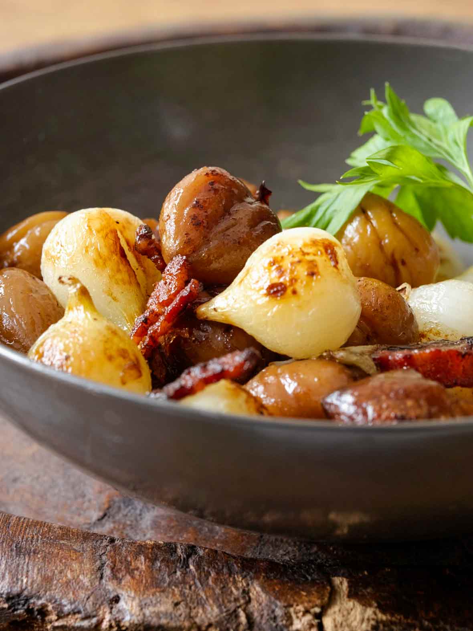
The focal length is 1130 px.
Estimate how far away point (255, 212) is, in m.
0.29
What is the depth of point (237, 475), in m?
0.24
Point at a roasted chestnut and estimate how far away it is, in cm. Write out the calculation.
Location: (213, 224)
Opposite edges: (170, 190), (251, 252)
Size in pixels = sqrt((251 - 170)^2 + (252 - 190)^2) = 102 px
Real size: about 2.6 cm
Distance = focal length * real size / size in pixels = 1130 * 2.6 / 102 = 28.8 cm
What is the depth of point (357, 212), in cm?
34.4
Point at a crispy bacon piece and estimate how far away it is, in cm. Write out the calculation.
Location: (212, 373)
Opposite edges: (154, 395), (260, 355)
Size in pixels = sqrt((260 - 154)^2 + (395 - 355)^2) = 113 px
Real size: about 2.5 cm
Distance = focal length * real size / size in pixels = 1130 * 2.5 / 113 = 25.0 cm
